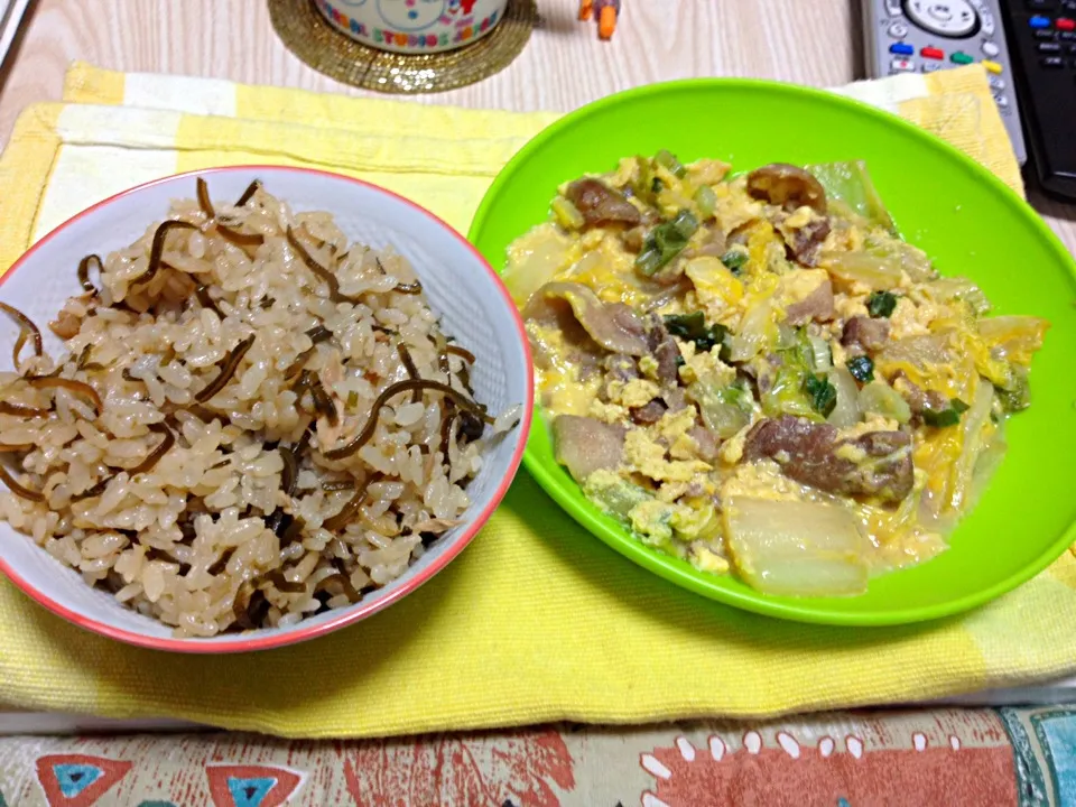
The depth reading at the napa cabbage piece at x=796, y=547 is 0.324 meters.
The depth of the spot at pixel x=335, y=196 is 0.322 meters.
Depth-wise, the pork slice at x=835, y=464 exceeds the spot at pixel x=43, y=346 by 0.045 meters.
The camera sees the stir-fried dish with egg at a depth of 0.364 meters.
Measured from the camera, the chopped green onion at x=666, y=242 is 0.381 meters away.
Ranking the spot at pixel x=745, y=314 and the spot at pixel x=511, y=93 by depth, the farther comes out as the spot at pixel x=511, y=93.
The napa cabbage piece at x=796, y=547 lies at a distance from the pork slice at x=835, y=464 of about 0.035 meters.
